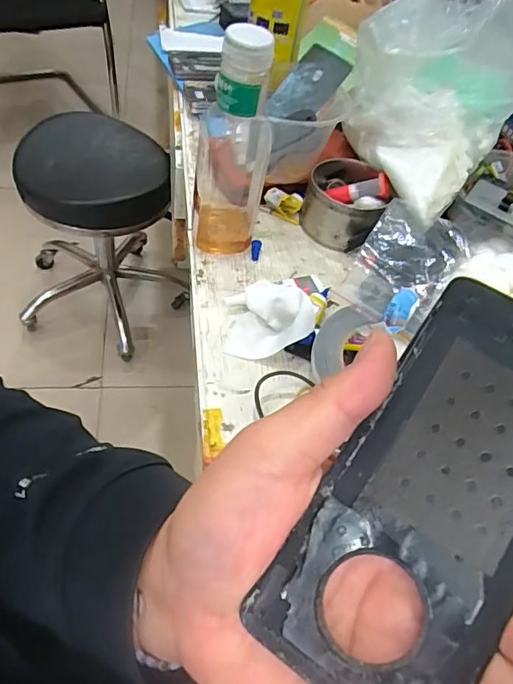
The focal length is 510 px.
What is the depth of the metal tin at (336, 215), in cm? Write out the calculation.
Edges: (342, 158), (343, 253)
Real size: about 10.5 cm
Apparent size = sqrt((343 - 342)^2 + (253 - 158)^2) = 95 px
Distance from the camera = focal length * real size / apparent size = 510 * 10.5 / 95 = 56.4 cm
